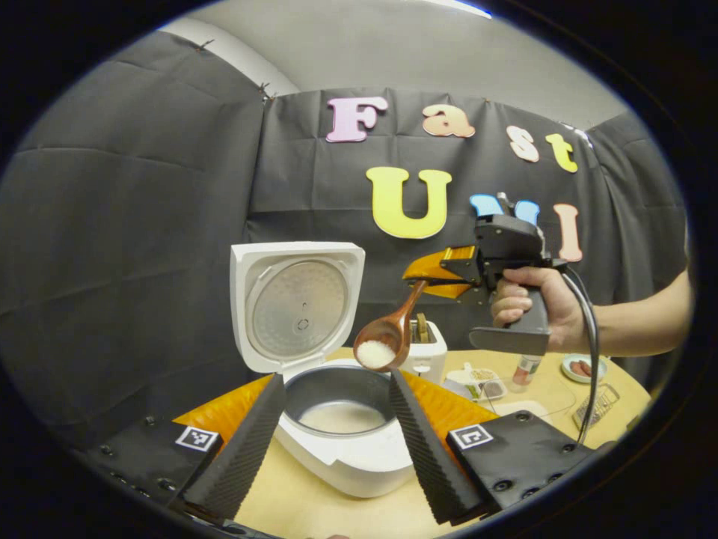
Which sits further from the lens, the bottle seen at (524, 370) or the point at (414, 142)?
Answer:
the point at (414, 142)
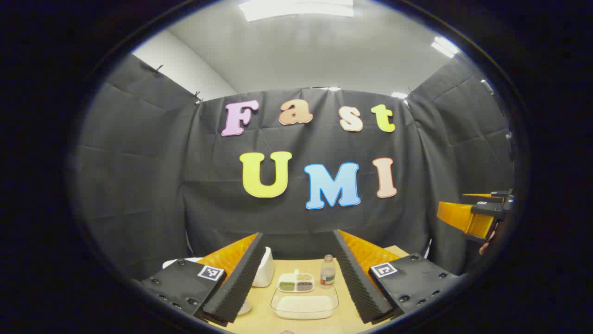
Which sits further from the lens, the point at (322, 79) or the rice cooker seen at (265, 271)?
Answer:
the point at (322, 79)
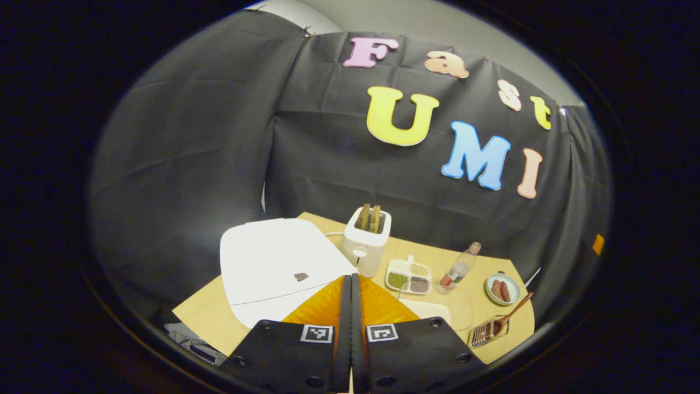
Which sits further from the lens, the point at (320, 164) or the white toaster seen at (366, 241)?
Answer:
the point at (320, 164)
